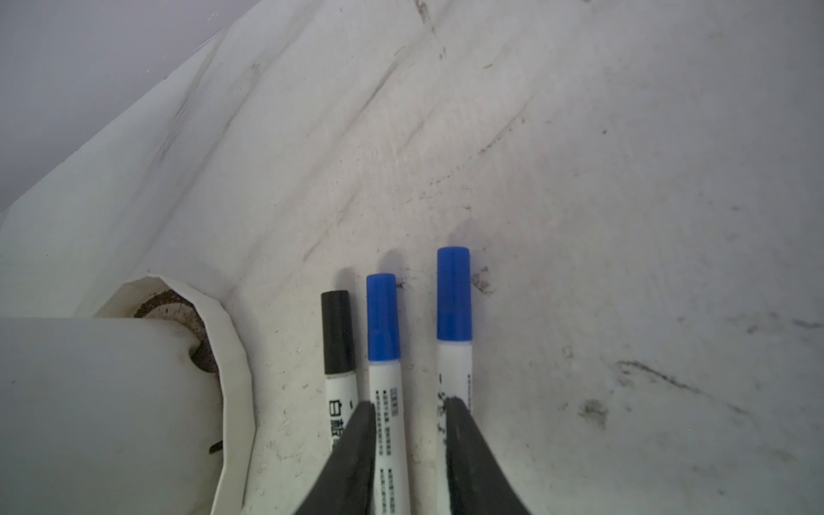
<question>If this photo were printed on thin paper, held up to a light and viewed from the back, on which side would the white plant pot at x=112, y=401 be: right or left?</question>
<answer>right</answer>
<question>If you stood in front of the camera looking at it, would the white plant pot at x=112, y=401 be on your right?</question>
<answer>yes</answer>
